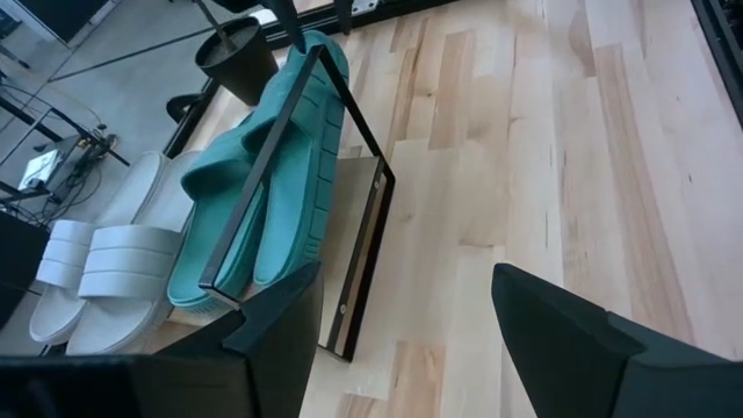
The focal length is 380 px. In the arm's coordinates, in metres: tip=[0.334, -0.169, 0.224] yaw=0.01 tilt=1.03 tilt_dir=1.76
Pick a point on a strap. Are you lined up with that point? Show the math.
Strap: at (101, 285)
Spot straight below the gripper: (474, 411)
Error right in the picture ≈ -0.324 m
Error up in the picture ≈ 0.110 m
Picture right, in the arm's axes = (cos(yaw), sin(yaw)) = (cos(0.01), sin(0.01)) = (1.000, 0.010)
Picture up, in the arm's axes = (-sin(yaw), cos(yaw)) = (-0.010, 1.000)
Move = error right * picture right + error up * picture up = -0.324 * (1.000, 0.010) + 0.110 * (-0.010, 1.000) = (-0.325, 0.107) m
New position = tip + move = (0.334, -0.169) + (-0.325, 0.107) = (0.009, -0.062) m
Distance to move = sqrt((-0.325)^2 + 0.107^2) = 0.342 m
Lined up (within 0.02 m)? 0.342 >= 0.02, so no
